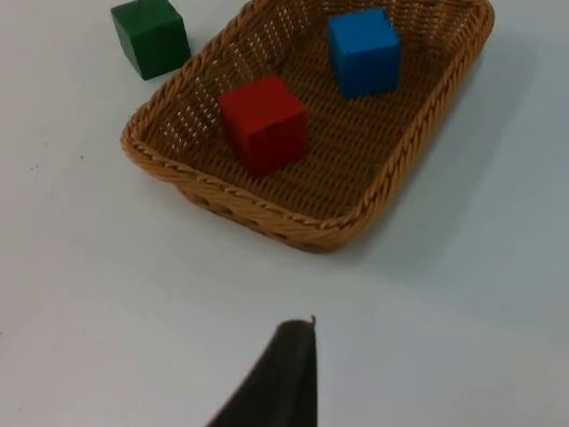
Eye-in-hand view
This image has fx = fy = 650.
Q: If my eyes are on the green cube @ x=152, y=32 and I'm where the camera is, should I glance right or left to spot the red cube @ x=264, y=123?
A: Right
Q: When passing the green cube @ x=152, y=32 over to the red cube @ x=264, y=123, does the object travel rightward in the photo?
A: Yes
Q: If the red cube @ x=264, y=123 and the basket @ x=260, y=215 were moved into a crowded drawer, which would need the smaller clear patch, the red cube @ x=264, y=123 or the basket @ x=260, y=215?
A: The red cube
